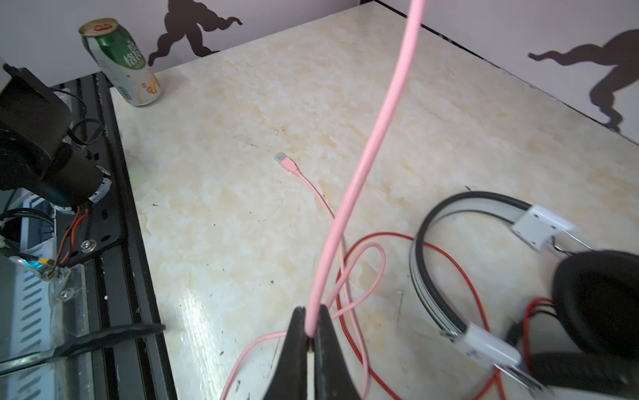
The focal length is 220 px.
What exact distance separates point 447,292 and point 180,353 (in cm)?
28.9

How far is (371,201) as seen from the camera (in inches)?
12.26

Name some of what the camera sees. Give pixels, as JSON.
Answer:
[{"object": "pink cord", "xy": [366, 162]}]

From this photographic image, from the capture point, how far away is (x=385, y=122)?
8.2 centimetres

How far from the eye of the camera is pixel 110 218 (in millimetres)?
291

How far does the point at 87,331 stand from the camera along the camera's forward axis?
0.233 m

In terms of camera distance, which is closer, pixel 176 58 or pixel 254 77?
pixel 254 77

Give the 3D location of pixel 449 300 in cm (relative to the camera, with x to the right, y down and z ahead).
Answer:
(15.3, 11.4, 24.7)

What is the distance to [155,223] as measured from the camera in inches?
11.78

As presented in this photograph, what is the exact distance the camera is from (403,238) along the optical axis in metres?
0.283

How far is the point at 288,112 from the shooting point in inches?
16.04

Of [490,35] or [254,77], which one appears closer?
[254,77]

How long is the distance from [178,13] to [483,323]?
724mm

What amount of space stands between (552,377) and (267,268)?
0.259 m

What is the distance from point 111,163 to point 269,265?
0.293 metres

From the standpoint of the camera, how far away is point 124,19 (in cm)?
45.0

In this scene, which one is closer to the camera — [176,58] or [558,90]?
[558,90]

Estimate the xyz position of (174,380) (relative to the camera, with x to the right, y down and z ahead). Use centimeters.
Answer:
(-13.0, 17.2, 21.5)
